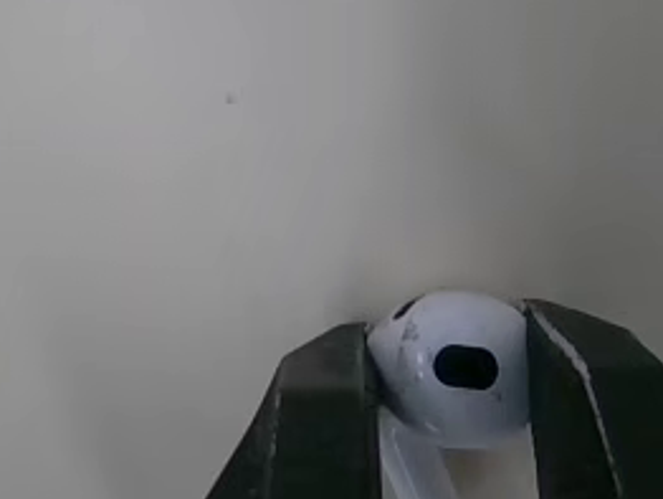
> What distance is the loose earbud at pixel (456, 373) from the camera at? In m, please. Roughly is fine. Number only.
0.10
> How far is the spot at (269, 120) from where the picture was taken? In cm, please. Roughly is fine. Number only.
10
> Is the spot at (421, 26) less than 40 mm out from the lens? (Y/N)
N
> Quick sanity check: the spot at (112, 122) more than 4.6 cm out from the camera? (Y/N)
Y
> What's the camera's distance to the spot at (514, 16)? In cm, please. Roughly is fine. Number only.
9
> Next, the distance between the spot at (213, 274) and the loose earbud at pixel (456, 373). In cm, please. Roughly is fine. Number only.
3
